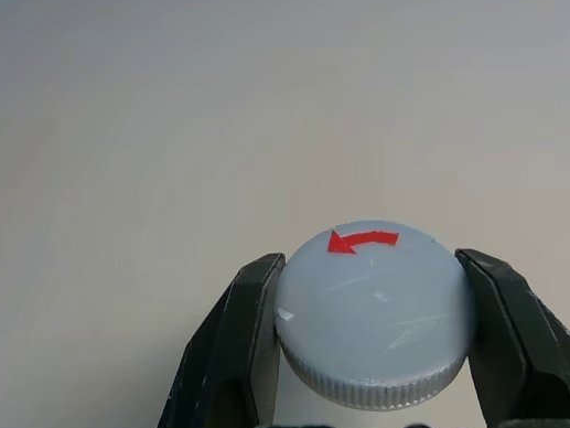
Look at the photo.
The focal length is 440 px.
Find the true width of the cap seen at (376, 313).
1.9 in
